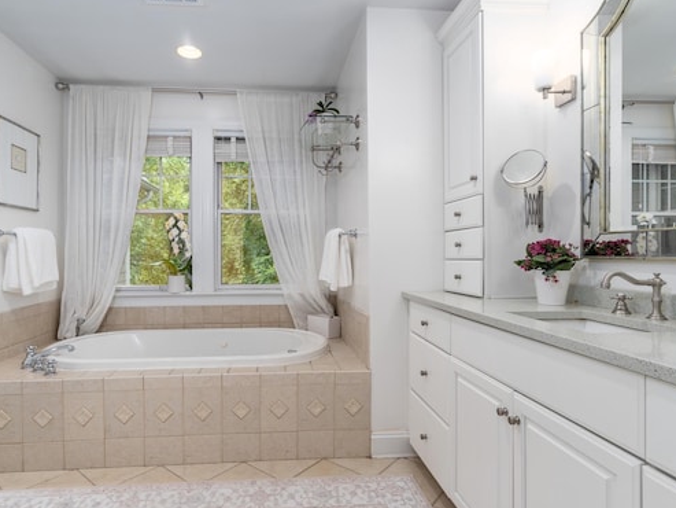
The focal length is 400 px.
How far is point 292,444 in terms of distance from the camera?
6.82 ft

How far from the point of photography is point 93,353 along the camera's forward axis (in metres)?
2.57

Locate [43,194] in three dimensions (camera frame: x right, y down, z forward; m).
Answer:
(-2.08, -0.42, 2.60)

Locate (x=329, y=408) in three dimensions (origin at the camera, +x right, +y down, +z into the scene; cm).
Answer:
(-5, 82, 212)

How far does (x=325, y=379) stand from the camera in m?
2.11

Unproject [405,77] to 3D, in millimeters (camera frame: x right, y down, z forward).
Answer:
(351, -947, 2184)

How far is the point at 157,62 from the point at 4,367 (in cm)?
210

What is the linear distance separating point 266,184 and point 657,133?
88.5 inches

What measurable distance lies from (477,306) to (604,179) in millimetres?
672

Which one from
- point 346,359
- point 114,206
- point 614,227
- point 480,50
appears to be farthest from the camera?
point 114,206

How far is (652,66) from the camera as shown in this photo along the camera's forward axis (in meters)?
1.41

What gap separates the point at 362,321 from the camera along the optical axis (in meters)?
2.29

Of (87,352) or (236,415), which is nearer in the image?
(236,415)

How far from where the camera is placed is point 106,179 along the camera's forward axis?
2840 mm

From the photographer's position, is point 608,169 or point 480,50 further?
point 480,50

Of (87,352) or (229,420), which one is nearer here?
(229,420)

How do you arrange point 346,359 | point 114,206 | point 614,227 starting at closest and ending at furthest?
point 614,227 → point 346,359 → point 114,206

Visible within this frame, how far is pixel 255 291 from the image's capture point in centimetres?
313

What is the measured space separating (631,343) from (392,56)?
5.86ft

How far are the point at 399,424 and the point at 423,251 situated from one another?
0.94 metres

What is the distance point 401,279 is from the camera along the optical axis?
2185 mm

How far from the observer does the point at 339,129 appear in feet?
8.55

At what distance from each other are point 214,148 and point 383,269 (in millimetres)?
1788
